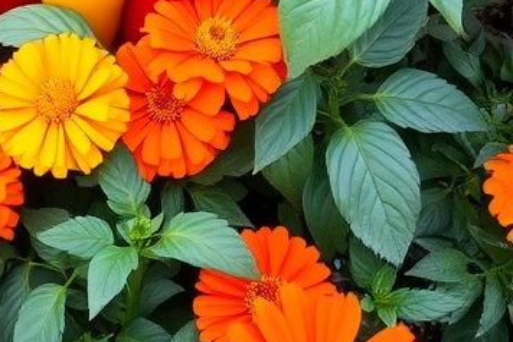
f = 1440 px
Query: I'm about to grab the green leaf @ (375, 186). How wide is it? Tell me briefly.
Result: Roughly 0.034 m.
